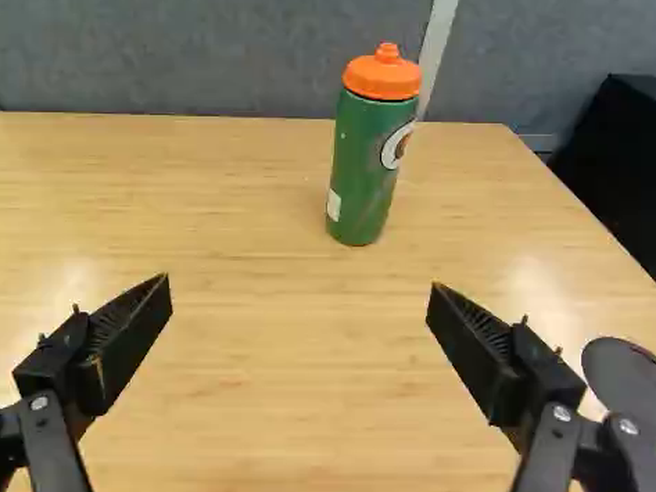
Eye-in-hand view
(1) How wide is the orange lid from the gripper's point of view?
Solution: 66mm
